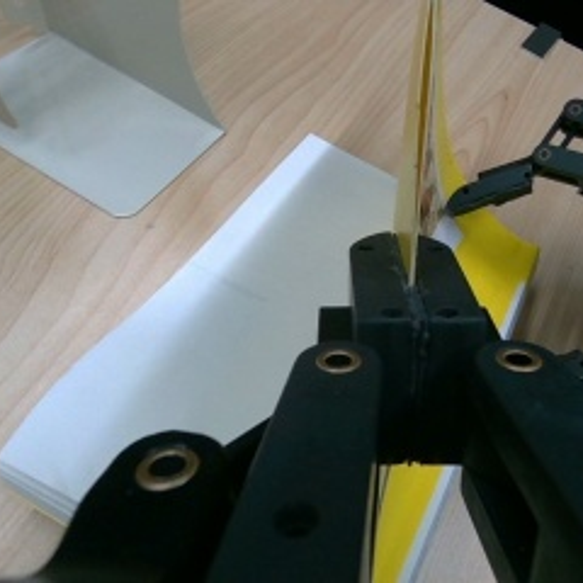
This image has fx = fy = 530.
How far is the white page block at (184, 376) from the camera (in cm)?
26.4
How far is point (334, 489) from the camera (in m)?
0.054
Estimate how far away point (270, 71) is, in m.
0.349
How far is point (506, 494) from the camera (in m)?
0.077
